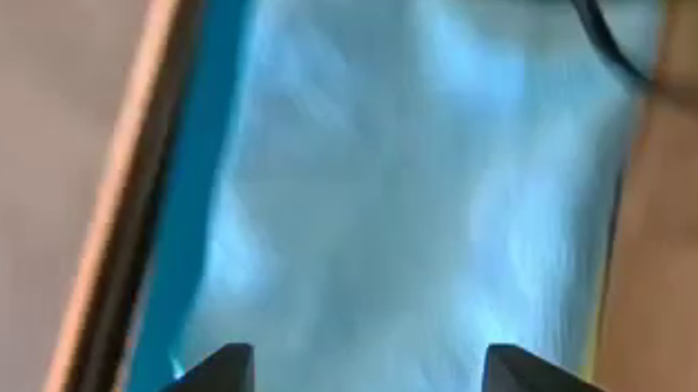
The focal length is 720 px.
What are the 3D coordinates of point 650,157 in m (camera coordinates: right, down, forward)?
(0.131, -0.016, 0.324)

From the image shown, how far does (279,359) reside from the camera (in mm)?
265

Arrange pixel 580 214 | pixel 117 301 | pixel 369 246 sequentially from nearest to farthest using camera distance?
pixel 580 214
pixel 369 246
pixel 117 301

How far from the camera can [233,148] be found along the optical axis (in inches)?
11.43

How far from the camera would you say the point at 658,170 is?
0.322 meters

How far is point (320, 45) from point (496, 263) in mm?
114

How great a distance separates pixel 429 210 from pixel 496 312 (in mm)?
47

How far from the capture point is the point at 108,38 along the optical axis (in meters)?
1.514

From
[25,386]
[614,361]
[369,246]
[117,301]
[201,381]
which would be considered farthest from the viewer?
[25,386]

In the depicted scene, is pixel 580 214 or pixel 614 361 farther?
pixel 614 361

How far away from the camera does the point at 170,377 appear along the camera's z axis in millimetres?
301

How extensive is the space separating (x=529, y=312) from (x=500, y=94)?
80 mm

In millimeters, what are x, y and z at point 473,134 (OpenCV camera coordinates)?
(44, -21, 262)

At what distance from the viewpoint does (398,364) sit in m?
0.247

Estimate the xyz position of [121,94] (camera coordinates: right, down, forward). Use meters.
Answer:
(-0.465, -0.205, 1.470)

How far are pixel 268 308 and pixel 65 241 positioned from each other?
4.188 ft

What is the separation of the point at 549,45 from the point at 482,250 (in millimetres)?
76

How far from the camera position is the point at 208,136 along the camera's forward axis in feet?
1.064

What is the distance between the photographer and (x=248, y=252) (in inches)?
11.05

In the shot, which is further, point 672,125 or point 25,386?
point 25,386

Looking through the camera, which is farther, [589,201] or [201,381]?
[589,201]

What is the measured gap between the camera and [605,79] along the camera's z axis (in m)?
0.245

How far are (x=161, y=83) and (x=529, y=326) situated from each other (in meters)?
0.255
